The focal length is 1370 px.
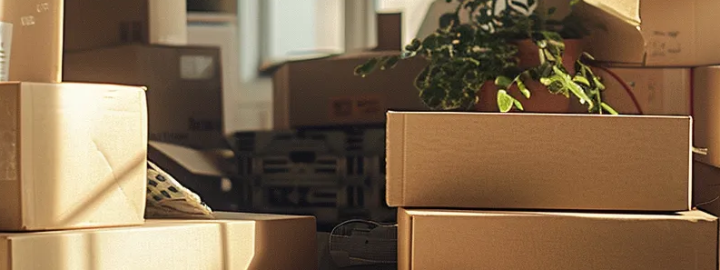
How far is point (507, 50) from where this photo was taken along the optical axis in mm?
2654

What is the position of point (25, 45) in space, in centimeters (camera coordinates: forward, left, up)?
(235, 56, 15)

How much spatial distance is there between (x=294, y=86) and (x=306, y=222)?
3.43 feet

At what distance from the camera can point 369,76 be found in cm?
346

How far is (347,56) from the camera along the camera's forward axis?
3535 mm

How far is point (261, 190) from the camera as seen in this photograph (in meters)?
3.38

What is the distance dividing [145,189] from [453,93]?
62 centimetres

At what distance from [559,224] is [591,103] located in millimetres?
373

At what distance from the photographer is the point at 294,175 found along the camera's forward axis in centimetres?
333

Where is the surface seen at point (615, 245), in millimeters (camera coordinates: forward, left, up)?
(2247, -420, -182)

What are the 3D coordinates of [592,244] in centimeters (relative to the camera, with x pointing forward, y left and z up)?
(225, -38, -18)

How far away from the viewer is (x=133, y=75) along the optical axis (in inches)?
148

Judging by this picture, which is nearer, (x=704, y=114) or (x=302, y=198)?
(x=704, y=114)

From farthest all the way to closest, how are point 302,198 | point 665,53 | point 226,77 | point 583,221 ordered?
point 226,77 → point 302,198 → point 665,53 → point 583,221

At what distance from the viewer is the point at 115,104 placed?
7.62 feet

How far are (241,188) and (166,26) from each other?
2.00ft

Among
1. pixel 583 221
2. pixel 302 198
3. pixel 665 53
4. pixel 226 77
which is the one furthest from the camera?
pixel 226 77

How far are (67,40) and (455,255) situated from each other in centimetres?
203

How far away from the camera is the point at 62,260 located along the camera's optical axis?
2188mm

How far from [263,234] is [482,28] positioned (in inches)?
27.7

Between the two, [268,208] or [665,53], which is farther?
[268,208]

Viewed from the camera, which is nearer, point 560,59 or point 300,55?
point 560,59

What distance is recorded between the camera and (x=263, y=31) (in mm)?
4746
